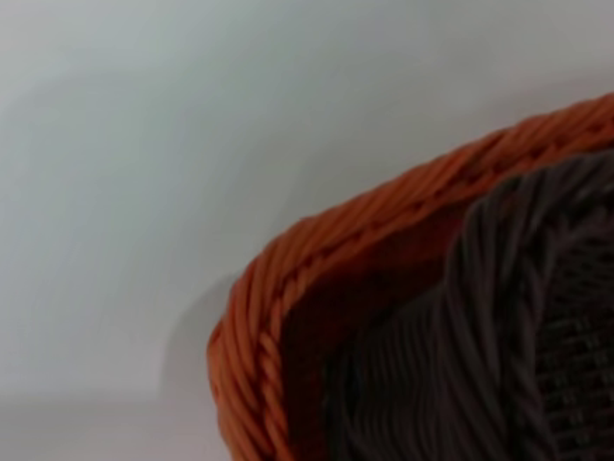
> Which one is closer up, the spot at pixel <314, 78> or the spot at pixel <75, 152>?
the spot at pixel <75, 152>
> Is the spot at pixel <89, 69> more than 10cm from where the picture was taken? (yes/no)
yes
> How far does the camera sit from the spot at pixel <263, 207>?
30.4cm
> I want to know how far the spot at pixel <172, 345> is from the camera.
29.1cm
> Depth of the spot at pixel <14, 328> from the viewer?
26.5cm
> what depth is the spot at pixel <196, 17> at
28.9cm
